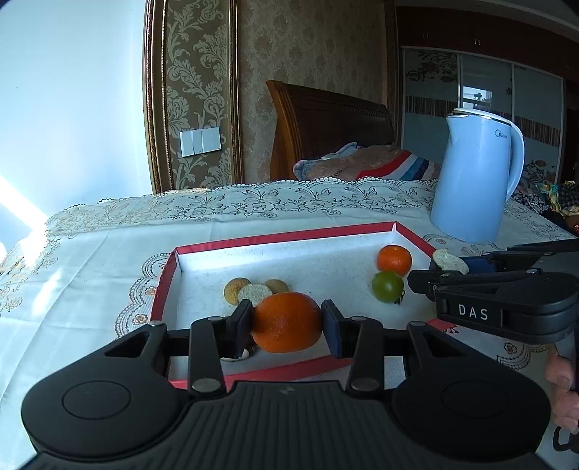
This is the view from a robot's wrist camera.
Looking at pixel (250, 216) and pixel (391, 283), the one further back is pixel (250, 216).
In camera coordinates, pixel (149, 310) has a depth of 26 cm.
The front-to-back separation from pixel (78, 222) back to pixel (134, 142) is 25 cm.
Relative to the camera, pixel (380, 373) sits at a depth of 6 cm.
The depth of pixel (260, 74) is 108 cm.
